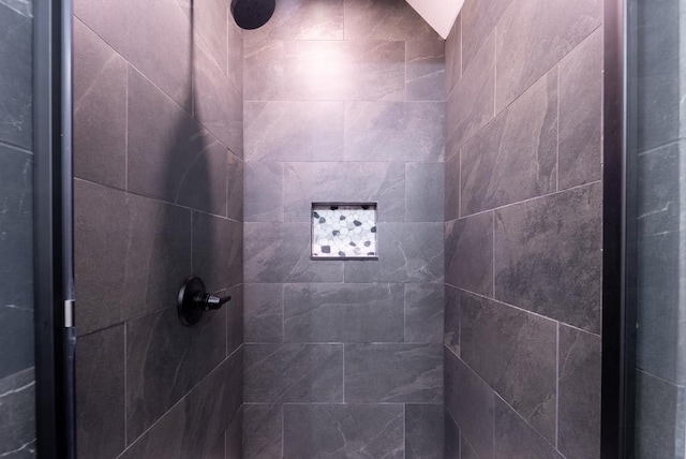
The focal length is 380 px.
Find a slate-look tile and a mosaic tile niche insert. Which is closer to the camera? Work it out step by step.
Slate-look tile: pixel (100, 109), depth ≈ 79.6 cm
Mosaic tile niche insert: pixel (344, 231), depth ≈ 163.0 cm
Compare the depths: 79.6 < 163.0
Answer: slate-look tile
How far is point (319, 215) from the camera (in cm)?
162.9
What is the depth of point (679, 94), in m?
0.63
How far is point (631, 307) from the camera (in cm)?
68.1
